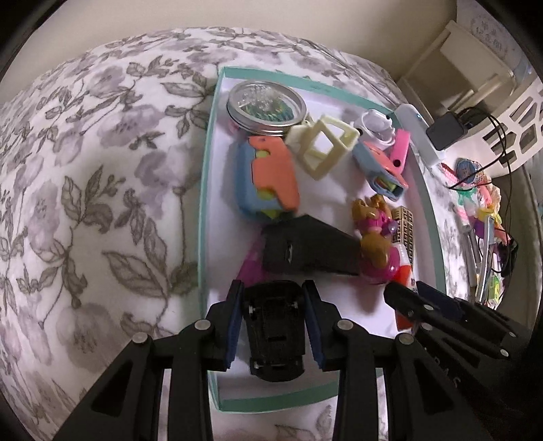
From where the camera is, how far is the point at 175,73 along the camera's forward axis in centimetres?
18.1

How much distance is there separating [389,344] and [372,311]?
0.104 metres

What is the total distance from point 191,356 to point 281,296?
0.056 meters

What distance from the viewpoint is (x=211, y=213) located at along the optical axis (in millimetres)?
148

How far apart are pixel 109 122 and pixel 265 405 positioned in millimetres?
284

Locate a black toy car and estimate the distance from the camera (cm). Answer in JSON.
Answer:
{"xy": [275, 325], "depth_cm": 10.0}

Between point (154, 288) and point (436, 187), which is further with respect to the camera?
point (436, 187)

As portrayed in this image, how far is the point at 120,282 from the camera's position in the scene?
0.120 m

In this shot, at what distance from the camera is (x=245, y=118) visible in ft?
0.470

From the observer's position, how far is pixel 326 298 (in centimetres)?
15.3

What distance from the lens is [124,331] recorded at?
111mm

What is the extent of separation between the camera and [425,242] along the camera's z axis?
19.1cm

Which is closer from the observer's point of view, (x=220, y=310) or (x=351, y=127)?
(x=220, y=310)

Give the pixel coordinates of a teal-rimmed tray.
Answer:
[207, 189]

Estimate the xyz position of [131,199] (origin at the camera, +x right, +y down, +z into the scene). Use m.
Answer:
(-0.110, -0.026, 0.137)

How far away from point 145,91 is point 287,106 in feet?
0.545

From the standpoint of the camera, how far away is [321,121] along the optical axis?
0.452 ft

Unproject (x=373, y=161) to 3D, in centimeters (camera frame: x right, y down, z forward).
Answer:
(9.0, -6.3, 16.1)
